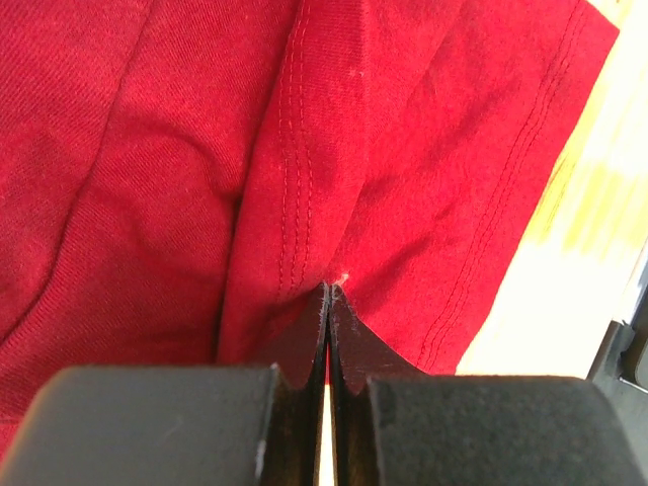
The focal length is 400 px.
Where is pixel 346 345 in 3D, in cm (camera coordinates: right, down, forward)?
(0.4, 2.3, 9.3)

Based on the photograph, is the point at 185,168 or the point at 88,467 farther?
the point at 185,168

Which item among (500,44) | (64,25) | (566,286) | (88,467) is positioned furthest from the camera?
(566,286)

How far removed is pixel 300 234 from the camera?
11.3cm

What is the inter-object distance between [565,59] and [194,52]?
0.507 feet

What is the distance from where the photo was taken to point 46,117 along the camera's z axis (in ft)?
0.287

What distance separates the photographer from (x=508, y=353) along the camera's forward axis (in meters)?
0.178

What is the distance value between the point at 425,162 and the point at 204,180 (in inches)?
3.37

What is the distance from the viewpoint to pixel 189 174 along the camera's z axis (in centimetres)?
10.8

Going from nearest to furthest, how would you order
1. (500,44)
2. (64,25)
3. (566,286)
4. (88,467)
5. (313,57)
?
1. (88,467)
2. (64,25)
3. (313,57)
4. (500,44)
5. (566,286)

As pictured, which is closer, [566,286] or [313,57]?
[313,57]

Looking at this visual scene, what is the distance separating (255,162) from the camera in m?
0.112

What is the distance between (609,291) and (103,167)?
21.8 cm

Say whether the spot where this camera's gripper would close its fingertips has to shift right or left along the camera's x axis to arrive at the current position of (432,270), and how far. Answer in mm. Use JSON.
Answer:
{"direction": "right", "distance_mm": 42}

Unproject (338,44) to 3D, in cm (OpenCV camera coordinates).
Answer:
(0.2, -5.4, 10.6)

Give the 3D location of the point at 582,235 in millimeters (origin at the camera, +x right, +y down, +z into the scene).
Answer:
(118, -5, 183)

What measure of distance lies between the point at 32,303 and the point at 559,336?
0.203 metres

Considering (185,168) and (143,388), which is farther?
(185,168)

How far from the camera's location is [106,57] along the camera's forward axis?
89mm

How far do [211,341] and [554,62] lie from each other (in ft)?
0.579

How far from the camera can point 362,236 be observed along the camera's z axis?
0.149 metres

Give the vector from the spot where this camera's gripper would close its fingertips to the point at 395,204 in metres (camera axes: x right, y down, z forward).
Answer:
(0.026, -0.037, 0.004)

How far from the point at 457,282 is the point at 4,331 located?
14.5cm

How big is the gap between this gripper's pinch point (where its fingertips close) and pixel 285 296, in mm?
36

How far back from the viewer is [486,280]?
16.7 centimetres

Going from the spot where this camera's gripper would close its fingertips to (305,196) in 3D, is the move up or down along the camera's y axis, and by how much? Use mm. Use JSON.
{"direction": "up", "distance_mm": 34}

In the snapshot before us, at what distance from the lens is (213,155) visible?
109 millimetres
